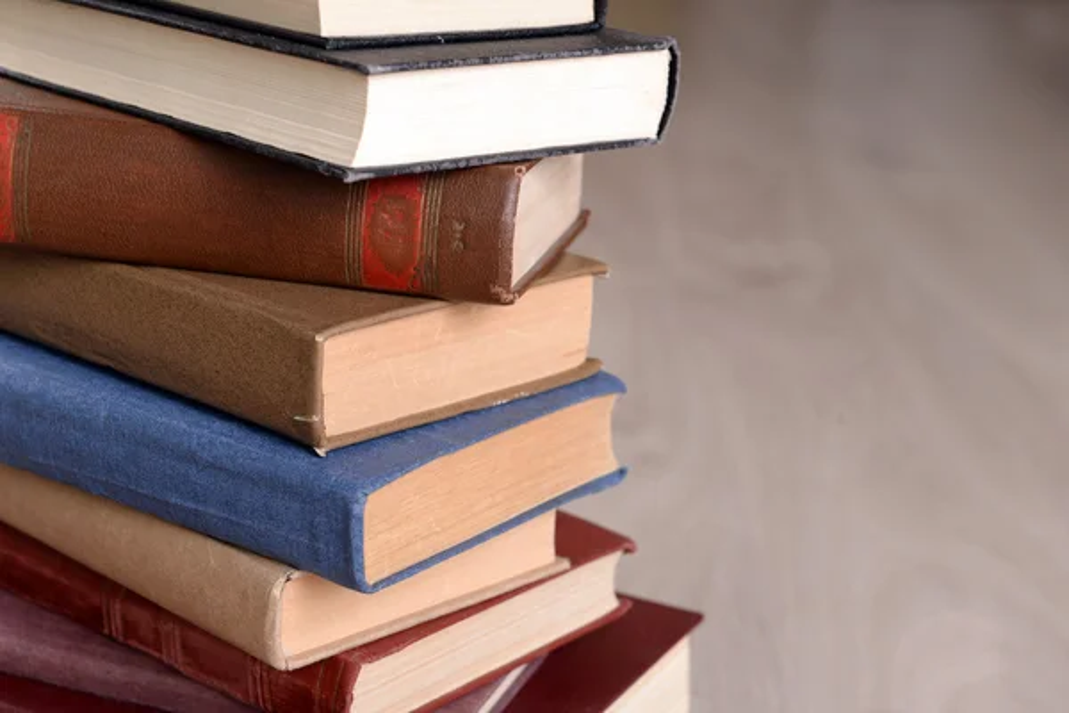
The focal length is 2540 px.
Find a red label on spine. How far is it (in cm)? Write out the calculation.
Pixel: (392, 234)
Endpoints: (389, 289), (398, 177)
Size in the image = sqrt((398 - 389)^2 + (289 - 177)^2) = 112 px
Actual size: about 3.9 cm
Depth = focal length * actual size / size in the image = 2540 * 3.9 / 112 = 88.4 cm
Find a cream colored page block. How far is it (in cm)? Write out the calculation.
Pixel: (512, 107)
Endpoints: (366, 125), (665, 90)
Size in the image = sqrt((665 - 366)^2 + (125 - 90)^2) = 301 px
Actual size: about 10.6 cm
Depth = focal length * actual size / size in the image = 2540 * 10.6 / 301 = 89.4 cm
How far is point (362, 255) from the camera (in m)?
0.90
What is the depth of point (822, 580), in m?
1.18
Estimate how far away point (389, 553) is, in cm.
88.2
